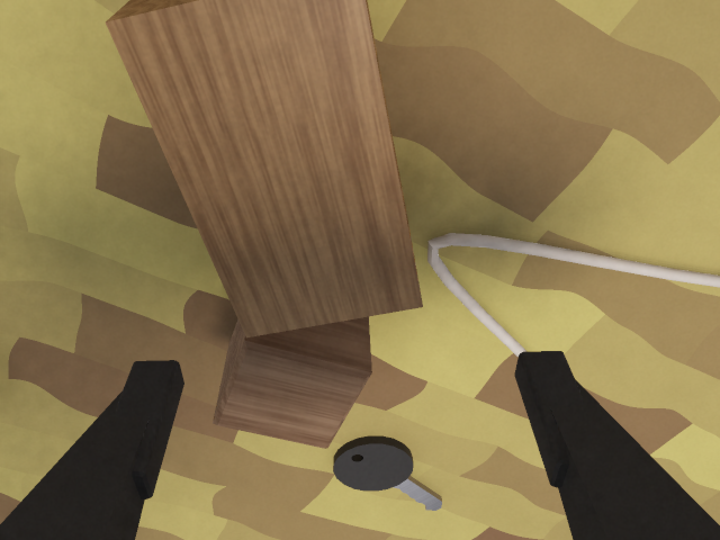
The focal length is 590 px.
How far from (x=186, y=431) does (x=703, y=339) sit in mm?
160

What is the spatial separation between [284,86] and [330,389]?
0.073 metres

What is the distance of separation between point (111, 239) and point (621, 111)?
122mm

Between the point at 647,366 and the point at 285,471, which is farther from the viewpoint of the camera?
the point at 285,471

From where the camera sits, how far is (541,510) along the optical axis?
22.6 centimetres

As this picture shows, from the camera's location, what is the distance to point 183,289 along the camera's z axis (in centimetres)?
15.6

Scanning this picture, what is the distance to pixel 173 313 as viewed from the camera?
0.528 feet

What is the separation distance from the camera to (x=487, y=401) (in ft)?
0.612

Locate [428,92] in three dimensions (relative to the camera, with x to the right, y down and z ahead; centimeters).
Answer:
(1.4, -3.7, 12.6)

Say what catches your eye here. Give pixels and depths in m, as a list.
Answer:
- block (295, 380): 0.135 m
- key (381, 468): 0.201 m

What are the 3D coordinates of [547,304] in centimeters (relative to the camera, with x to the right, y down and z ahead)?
(5.1, 0.9, 16.3)

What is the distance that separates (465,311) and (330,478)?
0.285ft

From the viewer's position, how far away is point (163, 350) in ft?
0.555

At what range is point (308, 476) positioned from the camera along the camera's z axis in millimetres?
208

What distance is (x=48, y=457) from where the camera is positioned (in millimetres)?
197

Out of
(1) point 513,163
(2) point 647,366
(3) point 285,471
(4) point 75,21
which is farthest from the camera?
(3) point 285,471

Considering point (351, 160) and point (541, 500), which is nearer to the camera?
point (351, 160)

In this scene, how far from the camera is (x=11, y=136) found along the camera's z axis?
0.423 ft
